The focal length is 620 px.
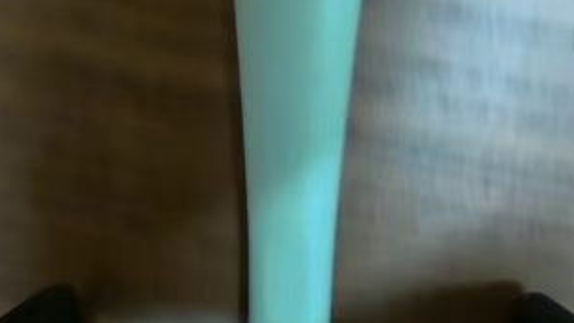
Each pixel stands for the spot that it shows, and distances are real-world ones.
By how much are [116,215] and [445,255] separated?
0.052 meters

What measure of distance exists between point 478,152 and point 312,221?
0.089 feet

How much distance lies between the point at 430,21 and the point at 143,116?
0.046 m

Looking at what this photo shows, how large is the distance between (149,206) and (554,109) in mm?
64

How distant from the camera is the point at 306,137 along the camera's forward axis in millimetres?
90

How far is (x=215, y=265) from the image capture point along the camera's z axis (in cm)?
10.0

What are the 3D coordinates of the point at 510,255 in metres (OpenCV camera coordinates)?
(0.035, 0.014, 0.097)

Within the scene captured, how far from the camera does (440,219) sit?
0.316 ft

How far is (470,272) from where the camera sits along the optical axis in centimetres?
9.8

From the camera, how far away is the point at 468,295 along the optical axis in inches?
3.88

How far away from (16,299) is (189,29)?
2.05 inches

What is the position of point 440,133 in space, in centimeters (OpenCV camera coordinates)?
(2.3, -0.4, 9.3)

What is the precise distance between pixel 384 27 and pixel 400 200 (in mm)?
27

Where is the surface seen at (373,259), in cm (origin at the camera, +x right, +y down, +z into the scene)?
(1.4, 1.5, 9.8)

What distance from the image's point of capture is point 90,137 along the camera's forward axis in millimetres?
97

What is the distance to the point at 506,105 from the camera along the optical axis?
0.092 meters

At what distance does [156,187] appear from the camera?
0.320 ft

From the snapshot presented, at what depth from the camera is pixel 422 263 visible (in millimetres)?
98
